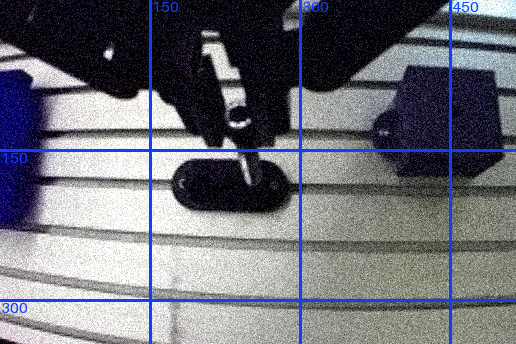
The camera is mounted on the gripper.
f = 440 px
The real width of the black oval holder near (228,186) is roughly 0.044 meters.
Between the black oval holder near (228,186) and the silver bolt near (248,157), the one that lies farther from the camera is the black oval holder.
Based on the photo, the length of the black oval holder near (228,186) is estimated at 0.107 meters.
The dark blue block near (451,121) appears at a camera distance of 0.322 meters.
